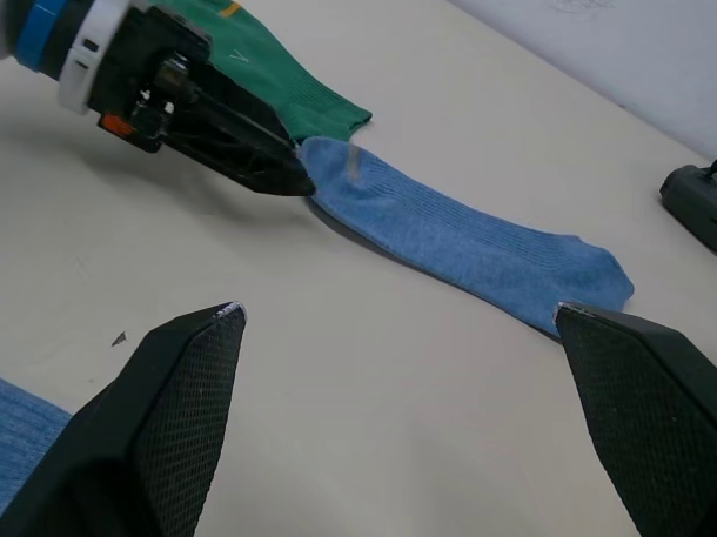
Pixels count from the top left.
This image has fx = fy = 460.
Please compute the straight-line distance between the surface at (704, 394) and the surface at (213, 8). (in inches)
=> 17.3 inches
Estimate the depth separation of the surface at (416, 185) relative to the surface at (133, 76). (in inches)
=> 4.4 inches
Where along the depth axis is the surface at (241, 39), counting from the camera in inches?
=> 14.1 inches
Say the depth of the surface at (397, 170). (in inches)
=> 12.1 inches
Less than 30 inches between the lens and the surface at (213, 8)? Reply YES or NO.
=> YES
